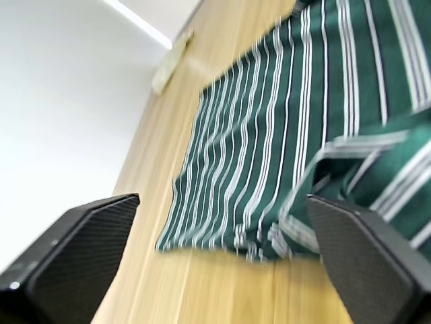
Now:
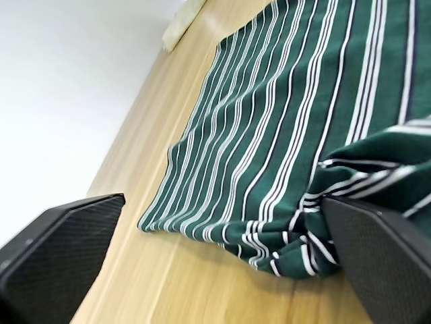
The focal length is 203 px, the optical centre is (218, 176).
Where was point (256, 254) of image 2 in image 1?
[247, 251]
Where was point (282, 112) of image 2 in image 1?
[253, 146]
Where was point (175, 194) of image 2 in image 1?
[183, 217]
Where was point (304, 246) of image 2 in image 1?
[273, 235]
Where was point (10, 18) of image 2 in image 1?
[15, 86]
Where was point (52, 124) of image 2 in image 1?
[62, 173]
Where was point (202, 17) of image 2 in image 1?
[183, 64]
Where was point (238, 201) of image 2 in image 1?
[230, 213]
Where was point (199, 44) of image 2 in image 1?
[184, 89]
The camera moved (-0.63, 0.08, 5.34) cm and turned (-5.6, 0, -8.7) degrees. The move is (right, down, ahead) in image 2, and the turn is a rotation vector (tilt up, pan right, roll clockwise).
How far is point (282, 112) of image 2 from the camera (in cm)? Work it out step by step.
Same point in image 1: (253, 146)
Lens distortion: small
With the camera's turn undone = (253, 146) rotated by (5.6, 0, 8.7) degrees = (259, 131)
Shift in x = 259 - 282 = -23 px
Pixels from centre = 259 - 218 = 41 px
Depth = (focal length * move right - pixels from centre * move ahead) / shift = (203 * (-0.63) - 41 * 5.34) / (-23) = (-127.89 - 218.94) / (-23) = -346.83 / (-23) = 15.1 cm
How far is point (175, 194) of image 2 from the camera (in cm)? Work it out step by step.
Same point in image 1: (183, 217)
Lens distortion: small
With the camera's turn undone = (183, 217) rotated by (5.6, 0, 8.7) degrees = (179, 191)
Shift in x = 179 - 175 = 4 px, too small to triangulate
Estimated depth ≈ 22.5 cm
